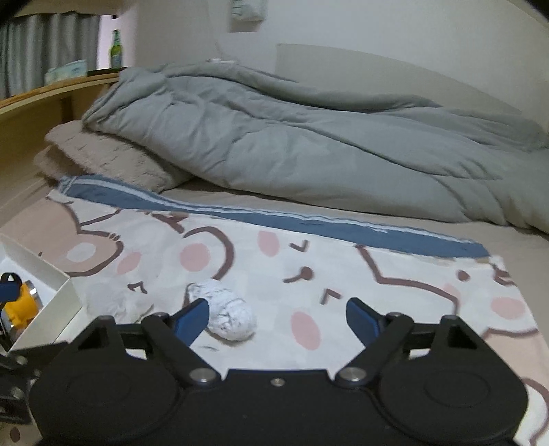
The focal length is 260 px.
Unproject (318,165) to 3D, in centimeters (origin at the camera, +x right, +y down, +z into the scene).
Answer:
(8.0, -15.2, 50.6)

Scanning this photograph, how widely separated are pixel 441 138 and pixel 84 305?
0.790m

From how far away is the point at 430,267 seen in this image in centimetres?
33.4

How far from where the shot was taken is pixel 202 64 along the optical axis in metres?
0.672

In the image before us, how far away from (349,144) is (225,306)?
17.51 inches

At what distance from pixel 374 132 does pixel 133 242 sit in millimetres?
543

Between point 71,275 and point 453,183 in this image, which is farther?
point 453,183

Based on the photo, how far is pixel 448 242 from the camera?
40.0 centimetres

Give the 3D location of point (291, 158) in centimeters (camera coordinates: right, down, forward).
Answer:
(2.4, -16.8, 51.4)

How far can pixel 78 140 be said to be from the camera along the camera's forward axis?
1.484 ft

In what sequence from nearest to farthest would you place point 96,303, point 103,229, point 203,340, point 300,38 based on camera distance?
point 203,340 < point 96,303 < point 103,229 < point 300,38

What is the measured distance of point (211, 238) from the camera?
35.5 centimetres

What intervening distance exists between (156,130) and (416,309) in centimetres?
58.6

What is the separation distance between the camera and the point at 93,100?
2.258 feet

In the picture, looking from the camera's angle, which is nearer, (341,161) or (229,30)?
(341,161)

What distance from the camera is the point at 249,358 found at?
0.230m

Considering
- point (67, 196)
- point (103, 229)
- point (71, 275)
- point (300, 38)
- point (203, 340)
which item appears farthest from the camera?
point (300, 38)

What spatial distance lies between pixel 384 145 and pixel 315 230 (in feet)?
0.960

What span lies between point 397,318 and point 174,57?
1.280 meters

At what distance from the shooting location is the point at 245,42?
0.823 m

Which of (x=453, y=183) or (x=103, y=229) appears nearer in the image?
(x=103, y=229)

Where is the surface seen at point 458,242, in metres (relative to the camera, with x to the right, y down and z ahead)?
(0.344, 0.007, 0.406)

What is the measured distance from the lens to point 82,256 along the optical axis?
12.90 inches
